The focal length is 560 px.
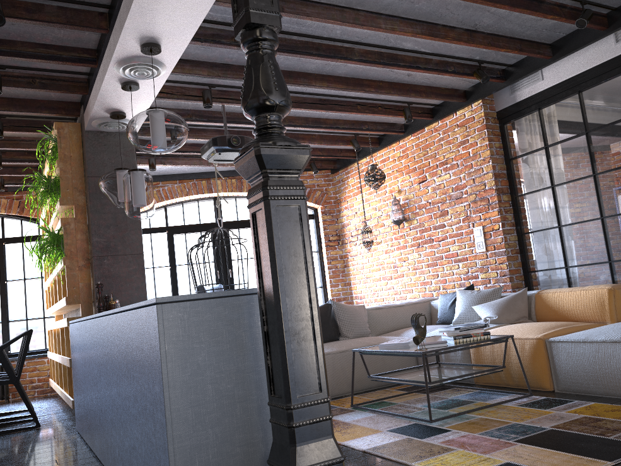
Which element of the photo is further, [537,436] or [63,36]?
[63,36]

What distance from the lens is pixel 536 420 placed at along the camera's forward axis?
9.71 ft

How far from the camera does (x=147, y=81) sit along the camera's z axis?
3883 millimetres

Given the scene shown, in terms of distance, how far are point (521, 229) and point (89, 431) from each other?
417 cm

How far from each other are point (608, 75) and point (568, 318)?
2.03m

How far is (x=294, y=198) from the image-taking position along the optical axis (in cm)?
177

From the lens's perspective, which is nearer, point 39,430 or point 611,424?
point 611,424

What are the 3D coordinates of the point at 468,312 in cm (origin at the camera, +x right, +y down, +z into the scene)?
(142, 72, 503)

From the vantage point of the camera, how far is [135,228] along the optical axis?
476 centimetres

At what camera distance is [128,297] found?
15.2ft

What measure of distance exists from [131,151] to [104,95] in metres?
0.86

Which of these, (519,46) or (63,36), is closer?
(63,36)

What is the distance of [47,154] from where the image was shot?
4.83m

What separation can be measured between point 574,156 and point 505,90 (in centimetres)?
102

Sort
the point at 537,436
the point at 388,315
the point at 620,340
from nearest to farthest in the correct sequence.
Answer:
the point at 537,436 → the point at 620,340 → the point at 388,315

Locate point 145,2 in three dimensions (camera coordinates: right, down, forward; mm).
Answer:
(-860, -1205, 2926)

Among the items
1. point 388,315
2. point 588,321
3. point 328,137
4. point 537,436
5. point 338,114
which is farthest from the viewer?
point 328,137

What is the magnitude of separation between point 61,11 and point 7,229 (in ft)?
139

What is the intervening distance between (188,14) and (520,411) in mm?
2925

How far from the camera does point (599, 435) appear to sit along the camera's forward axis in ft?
8.43

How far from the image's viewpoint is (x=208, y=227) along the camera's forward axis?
7.96 metres

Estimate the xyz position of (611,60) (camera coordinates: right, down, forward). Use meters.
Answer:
(2.47, -1.41, 4.58)

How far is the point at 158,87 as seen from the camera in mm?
4019
